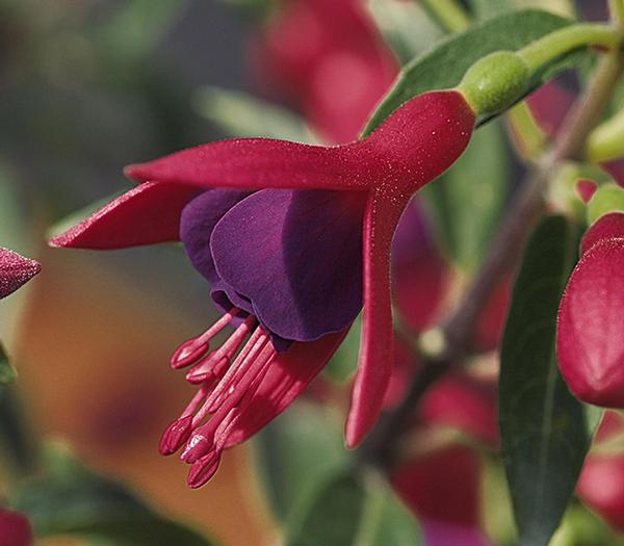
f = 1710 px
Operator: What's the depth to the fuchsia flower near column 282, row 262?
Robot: 17.5 cm
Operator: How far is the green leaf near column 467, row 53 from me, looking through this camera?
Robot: 20.0 cm
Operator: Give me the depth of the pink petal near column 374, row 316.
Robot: 15.9 cm
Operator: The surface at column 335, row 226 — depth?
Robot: 17.3 cm
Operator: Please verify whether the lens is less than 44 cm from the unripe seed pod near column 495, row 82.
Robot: Yes
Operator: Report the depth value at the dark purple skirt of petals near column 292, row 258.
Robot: 17.5 cm
